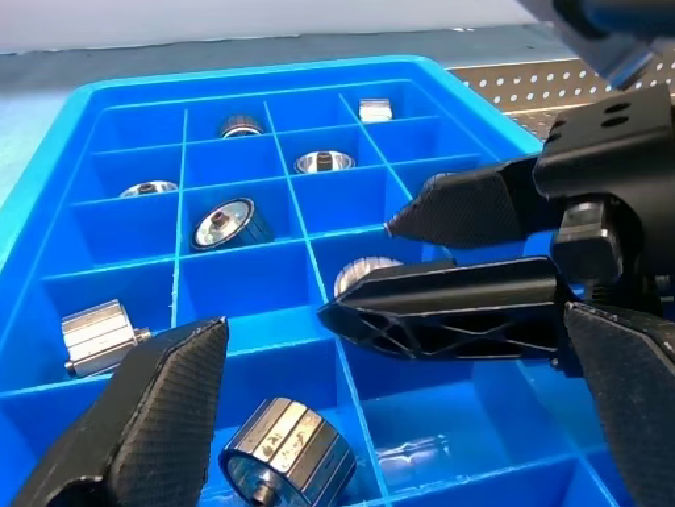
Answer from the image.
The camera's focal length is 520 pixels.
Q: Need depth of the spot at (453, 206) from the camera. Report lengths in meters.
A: 0.173
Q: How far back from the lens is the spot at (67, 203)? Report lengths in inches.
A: 9.4
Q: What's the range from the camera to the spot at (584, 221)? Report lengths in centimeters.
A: 11.1
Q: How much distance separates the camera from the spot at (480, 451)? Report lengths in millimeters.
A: 190
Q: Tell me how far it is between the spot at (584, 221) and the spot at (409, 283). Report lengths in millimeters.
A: 57
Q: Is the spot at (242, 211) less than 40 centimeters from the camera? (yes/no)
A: Yes.
